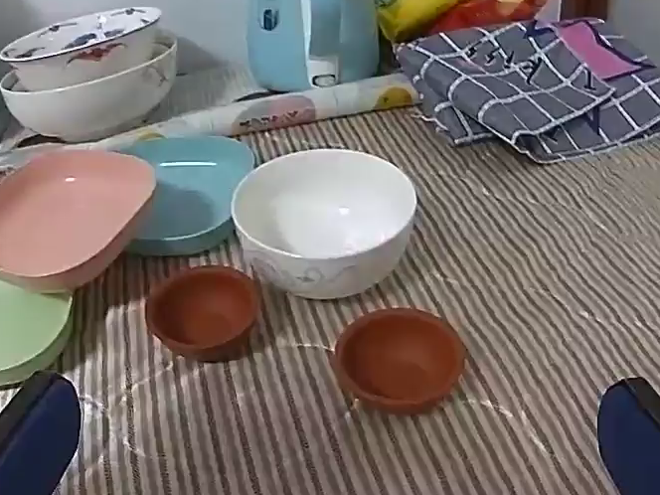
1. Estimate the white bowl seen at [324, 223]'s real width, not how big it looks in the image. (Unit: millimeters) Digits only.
118
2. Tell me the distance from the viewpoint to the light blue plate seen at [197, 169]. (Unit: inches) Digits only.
20.8
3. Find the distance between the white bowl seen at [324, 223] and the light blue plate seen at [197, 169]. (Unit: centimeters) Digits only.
14.6
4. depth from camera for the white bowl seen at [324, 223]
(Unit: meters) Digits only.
0.448
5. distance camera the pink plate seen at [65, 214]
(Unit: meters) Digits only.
0.438
